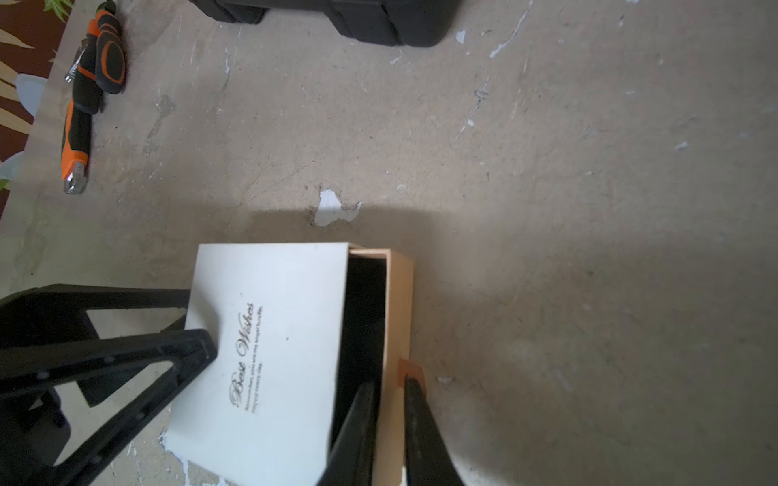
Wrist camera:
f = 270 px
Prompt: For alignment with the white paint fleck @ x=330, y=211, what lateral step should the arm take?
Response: Left 3.4 cm.

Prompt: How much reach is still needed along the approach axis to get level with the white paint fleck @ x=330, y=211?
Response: Around 8.6 cm.

